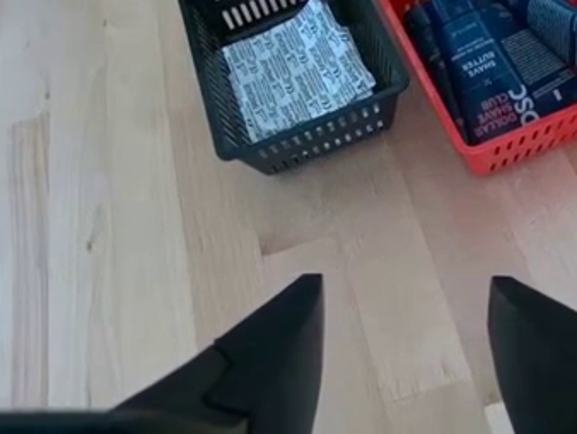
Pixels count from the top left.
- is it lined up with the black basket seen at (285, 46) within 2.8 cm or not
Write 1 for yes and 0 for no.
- 0
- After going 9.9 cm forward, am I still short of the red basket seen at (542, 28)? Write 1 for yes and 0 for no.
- 1
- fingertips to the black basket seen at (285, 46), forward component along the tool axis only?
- 294 mm
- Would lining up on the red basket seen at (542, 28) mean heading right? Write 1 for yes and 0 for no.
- 1
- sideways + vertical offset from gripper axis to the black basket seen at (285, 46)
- 61 mm to the left and 26 mm up
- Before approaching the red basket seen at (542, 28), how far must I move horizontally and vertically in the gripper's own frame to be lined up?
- 97 mm to the right and 41 mm up
